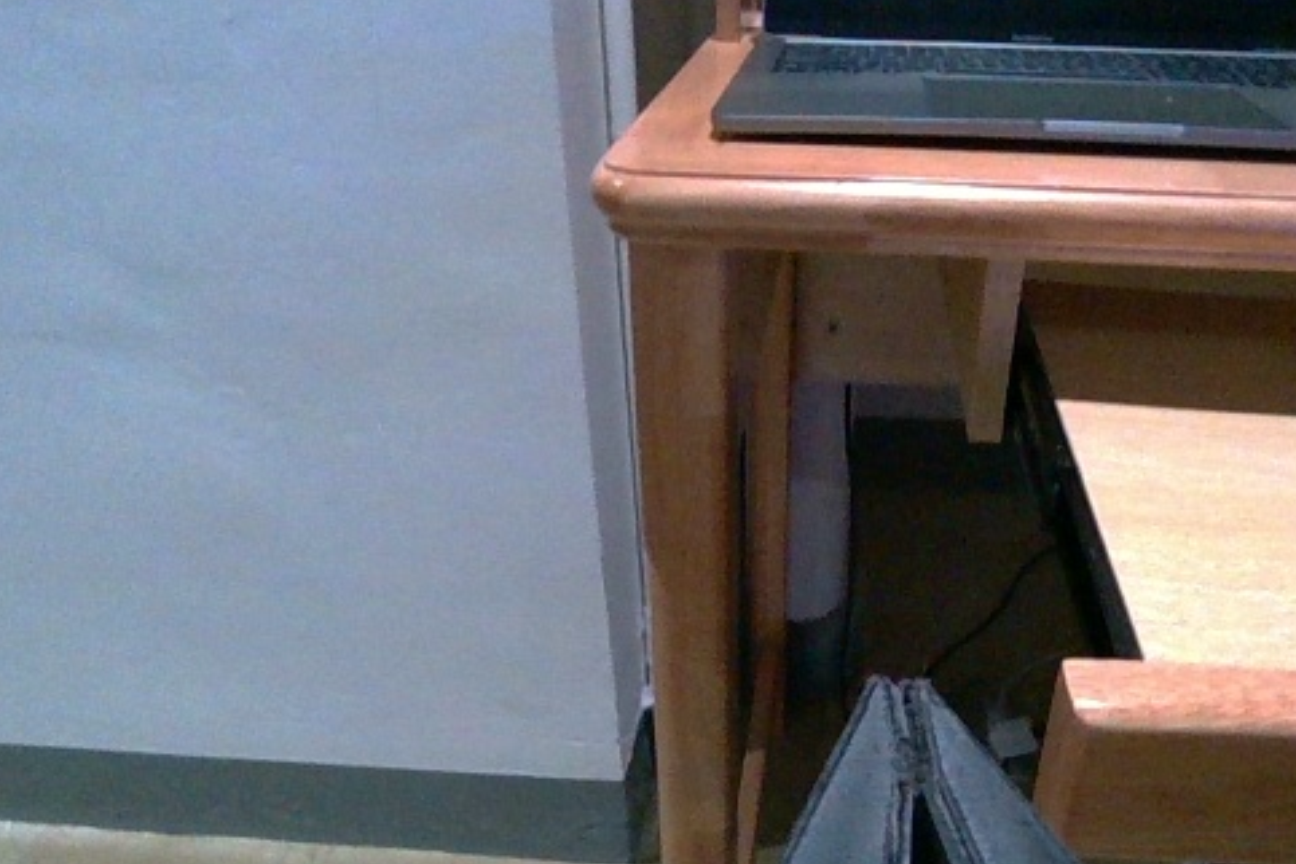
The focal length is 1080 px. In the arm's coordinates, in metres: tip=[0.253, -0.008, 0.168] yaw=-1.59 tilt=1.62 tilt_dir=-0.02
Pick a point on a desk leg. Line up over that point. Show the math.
Desk leg: at (680, 288)
Going straight down, the gripper lands: below the image
Gap right in the image: about -0.050 m
Gap up in the image: about 0.306 m
Image right, in the arm's axes = (cos(yaw), sin(yaw)) = (cos(-1.59), sin(-1.59)) = (-0.019, -1.000)
Image up, in the arm's axes = (-sin(yaw), cos(yaw)) = (1.000, -0.019)
Move = gap right * image right + gap up * image up = -0.050 * (-0.019, -1.000) + 0.306 * (1.000, -0.019) = (0.307, 0.044) m
New position = tip + move = (0.253, -0.008) + (0.307, 0.044) = (0.560, 0.036) m
Length of the move = sqrt(0.307^2 + 0.044^2) = 0.310 m
Lined up already (within 0.02 m)? 0.310 >= 0.02, so no
